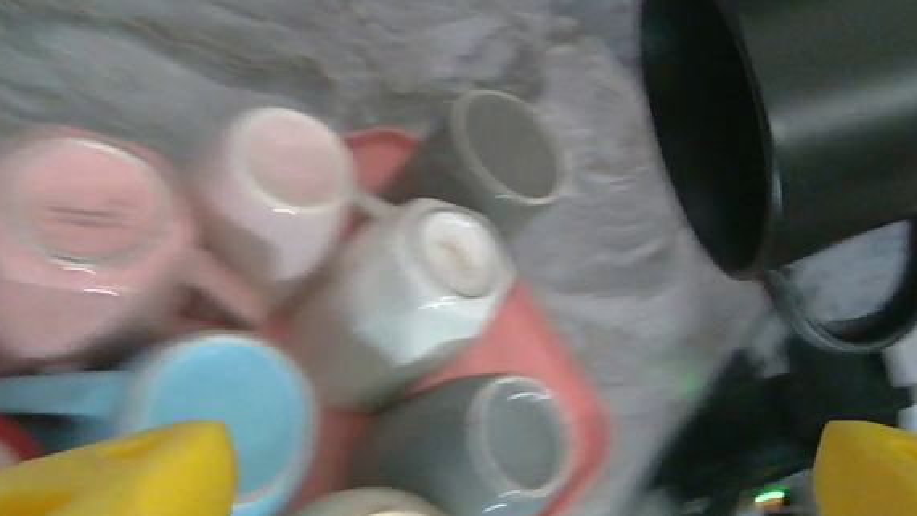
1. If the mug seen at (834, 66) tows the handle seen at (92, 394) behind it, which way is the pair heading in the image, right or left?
Right.
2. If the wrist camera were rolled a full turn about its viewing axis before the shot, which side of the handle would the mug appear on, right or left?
Right.
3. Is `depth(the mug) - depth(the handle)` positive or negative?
Negative.
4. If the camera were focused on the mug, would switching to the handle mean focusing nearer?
No.
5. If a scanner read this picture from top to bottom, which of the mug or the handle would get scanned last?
The handle.
